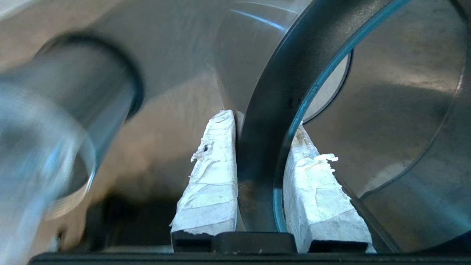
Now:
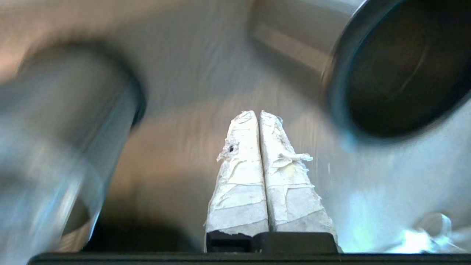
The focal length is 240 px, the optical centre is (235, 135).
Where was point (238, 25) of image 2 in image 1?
out of view
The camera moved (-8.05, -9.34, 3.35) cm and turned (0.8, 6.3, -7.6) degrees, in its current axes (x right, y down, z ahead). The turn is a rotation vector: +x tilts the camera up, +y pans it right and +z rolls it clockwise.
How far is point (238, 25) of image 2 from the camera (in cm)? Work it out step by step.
Match in image 1: out of view, so can't triangulate
Depth ≈ 47.8 cm
